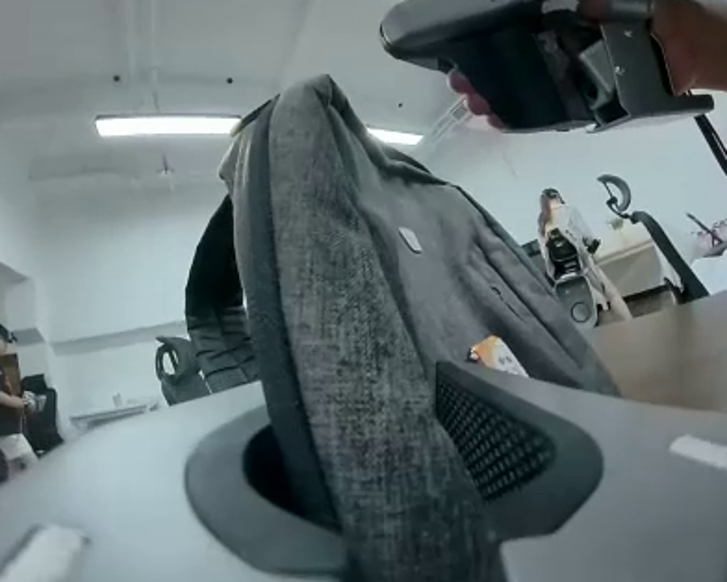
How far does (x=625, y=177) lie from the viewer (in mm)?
2141

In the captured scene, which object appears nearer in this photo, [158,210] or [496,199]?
[158,210]

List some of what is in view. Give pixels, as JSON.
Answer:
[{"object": "grey bag", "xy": [331, 286]}]

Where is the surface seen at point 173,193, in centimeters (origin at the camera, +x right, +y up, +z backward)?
(-230.7, 106.4, -288.3)

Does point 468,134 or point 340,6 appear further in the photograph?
point 468,134

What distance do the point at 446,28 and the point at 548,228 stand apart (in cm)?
216.6

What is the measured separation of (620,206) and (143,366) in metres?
3.945

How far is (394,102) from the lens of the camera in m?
3.003

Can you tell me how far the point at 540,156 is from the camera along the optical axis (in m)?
2.908

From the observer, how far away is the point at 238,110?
7.651 ft

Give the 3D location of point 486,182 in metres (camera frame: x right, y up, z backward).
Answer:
(1.860, 1.589, -3.714)

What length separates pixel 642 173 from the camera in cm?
197.7

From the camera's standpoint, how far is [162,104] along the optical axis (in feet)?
6.330

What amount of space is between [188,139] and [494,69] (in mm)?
3369

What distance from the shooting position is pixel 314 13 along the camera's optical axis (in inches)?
63.33

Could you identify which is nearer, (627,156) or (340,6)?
(340,6)

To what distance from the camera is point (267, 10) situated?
1472 mm

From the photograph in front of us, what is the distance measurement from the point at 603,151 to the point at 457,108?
6.070 feet
